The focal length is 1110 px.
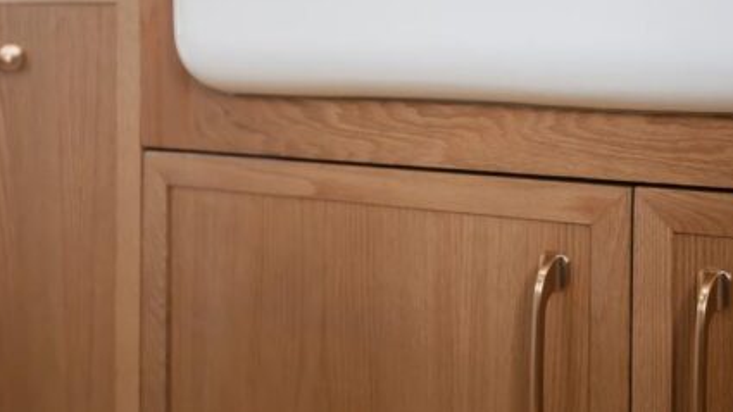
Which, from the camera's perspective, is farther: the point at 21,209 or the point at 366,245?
the point at 21,209

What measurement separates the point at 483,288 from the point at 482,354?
0.16ft

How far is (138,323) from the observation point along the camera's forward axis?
1012 mm

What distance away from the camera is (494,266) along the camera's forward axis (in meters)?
0.81

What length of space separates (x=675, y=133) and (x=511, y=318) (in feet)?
0.59

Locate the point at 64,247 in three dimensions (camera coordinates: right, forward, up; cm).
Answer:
(-28, 105, -4)

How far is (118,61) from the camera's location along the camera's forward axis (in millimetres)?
1010

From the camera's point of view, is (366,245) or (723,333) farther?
(366,245)

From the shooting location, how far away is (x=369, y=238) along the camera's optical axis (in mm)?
870

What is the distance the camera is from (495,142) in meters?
0.81

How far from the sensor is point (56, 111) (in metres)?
1.05

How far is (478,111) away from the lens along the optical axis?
0.82 metres

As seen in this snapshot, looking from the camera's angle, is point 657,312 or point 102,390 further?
point 102,390

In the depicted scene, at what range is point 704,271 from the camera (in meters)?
0.72

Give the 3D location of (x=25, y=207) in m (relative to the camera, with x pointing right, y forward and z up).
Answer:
(-0.32, 1.07, 0.00)

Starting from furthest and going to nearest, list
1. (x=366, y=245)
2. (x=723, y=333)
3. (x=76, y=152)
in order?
1. (x=76, y=152)
2. (x=366, y=245)
3. (x=723, y=333)

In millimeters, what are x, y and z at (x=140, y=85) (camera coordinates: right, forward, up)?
(-197, 999, 107)

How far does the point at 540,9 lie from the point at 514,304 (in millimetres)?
214

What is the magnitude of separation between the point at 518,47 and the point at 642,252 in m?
0.17

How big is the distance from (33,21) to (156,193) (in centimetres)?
21

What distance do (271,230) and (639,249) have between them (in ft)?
1.04

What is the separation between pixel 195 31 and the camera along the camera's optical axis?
91 cm

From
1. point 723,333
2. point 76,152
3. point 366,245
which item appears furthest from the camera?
point 76,152
